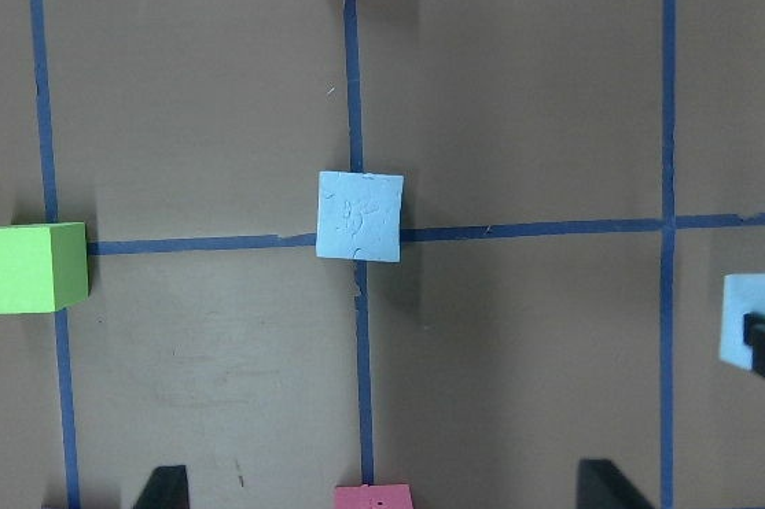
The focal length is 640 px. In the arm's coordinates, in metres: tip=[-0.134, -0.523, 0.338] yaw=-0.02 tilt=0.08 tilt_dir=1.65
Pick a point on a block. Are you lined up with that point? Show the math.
Block: pixel (28, 269)
Spot straight below the gripper: (352, 306)
Gap right in the picture ≈ -0.231 m
Gap up in the picture ≈ 0.037 m
Picture right, in the arm's axes = (cos(yaw), sin(yaw)) = (cos(-0.02), sin(-0.02)) = (1.000, -0.020)
Picture up, in the arm's axes = (-sin(yaw), cos(yaw)) = (0.020, 1.000)
Move = gap right × picture right + gap up × picture up = -0.231 × (1.000, -0.020) + 0.037 × (0.020, 1.000) = (-0.230, 0.042) m
Target = tip + move = (-0.134, -0.523) + (-0.230, 0.042) = (-0.364, -0.481) m
Length of the move = √((-0.230)² + 0.042²) = 0.234 m
Lined up (within 0.02 m)? 0.234 ≥ 0.02, so no
